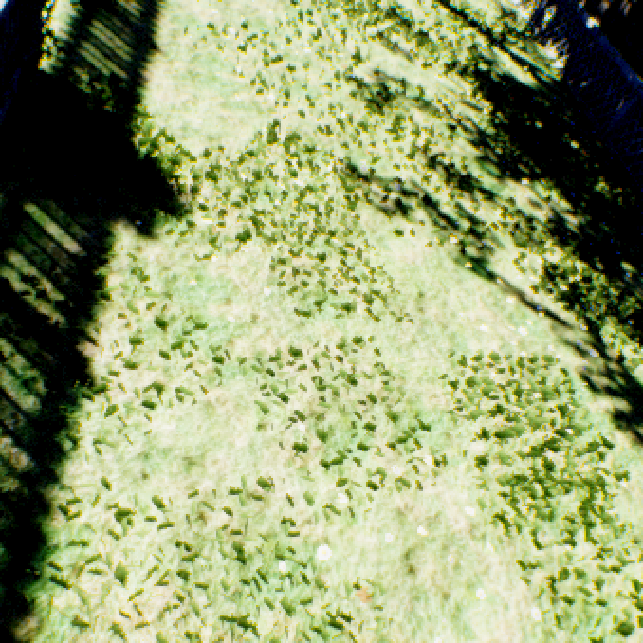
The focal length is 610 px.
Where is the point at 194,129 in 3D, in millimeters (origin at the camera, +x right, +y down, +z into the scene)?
(-1373, -1971, 6686)

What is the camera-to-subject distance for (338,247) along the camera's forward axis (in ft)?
20.7

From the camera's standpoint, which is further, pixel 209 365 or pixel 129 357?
pixel 209 365

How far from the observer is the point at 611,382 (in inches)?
271

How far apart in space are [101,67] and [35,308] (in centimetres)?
361

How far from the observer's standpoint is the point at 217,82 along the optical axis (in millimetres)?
7604

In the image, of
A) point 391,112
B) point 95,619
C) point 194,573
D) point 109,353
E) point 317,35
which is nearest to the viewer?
point 95,619

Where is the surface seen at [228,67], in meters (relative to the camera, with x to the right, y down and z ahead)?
(-1.19, -3.08, 8.00)

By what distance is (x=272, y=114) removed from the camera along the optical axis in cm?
765

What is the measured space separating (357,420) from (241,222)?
2.30 metres

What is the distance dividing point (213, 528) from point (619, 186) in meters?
10.0

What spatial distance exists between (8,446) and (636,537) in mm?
5119

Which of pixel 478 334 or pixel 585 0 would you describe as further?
pixel 585 0

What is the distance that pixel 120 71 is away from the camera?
6843 millimetres

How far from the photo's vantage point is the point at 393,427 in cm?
494

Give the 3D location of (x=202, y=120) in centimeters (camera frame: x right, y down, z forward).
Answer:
(-133, -212, 688)

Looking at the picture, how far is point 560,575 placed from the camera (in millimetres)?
4560

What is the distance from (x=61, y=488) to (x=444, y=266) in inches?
192

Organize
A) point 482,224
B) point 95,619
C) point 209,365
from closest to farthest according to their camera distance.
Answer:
point 95,619 < point 209,365 < point 482,224

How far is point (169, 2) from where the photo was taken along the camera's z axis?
852cm

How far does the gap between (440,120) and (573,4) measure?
23.0ft

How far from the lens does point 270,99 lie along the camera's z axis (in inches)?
311

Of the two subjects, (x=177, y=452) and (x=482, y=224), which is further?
(x=482, y=224)
